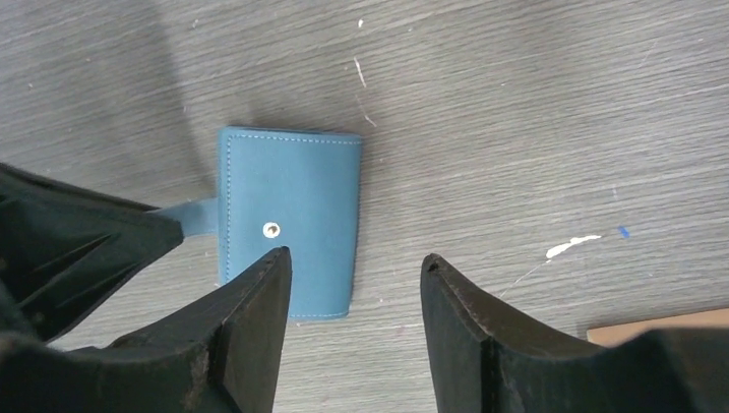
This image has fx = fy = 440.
Point to the card holder, then give the depth in m.
[289, 219], 0.230 m
